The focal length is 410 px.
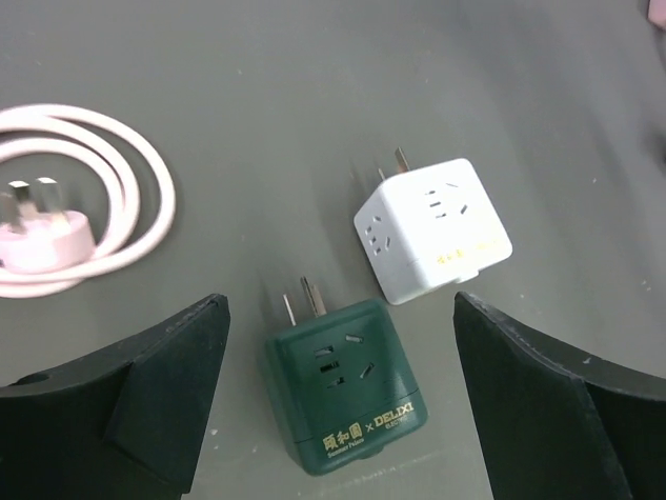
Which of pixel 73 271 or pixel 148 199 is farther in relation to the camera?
pixel 148 199

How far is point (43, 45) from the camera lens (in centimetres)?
23.8

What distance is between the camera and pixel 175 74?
0.833 ft

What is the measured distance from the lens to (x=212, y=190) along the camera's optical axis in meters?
0.236

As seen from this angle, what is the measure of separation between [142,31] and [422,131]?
19.4cm

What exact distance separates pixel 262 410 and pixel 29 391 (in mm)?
155

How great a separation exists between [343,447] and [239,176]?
6.23 inches

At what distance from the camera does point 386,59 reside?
302 mm

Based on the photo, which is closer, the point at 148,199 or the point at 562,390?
the point at 562,390

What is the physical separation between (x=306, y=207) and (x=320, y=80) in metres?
0.096

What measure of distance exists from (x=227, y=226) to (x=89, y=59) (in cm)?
13.2

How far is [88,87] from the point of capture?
237mm

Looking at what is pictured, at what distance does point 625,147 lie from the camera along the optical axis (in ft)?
1.116

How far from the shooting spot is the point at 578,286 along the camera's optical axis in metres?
0.282

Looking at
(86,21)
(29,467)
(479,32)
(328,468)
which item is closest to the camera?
(29,467)

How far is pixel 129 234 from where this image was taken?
212mm

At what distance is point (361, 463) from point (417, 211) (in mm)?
132

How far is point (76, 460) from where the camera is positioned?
6.6 centimetres

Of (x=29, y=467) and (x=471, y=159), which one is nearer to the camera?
(x=29, y=467)

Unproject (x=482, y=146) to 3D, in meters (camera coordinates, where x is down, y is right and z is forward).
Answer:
(-0.076, 0.110, 0.299)

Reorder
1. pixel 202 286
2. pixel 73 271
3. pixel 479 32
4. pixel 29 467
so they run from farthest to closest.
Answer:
pixel 479 32, pixel 202 286, pixel 73 271, pixel 29 467

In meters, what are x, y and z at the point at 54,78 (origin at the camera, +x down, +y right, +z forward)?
(-0.098, -0.159, 0.234)

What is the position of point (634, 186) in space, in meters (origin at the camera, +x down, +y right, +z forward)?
(-0.051, 0.246, 0.328)
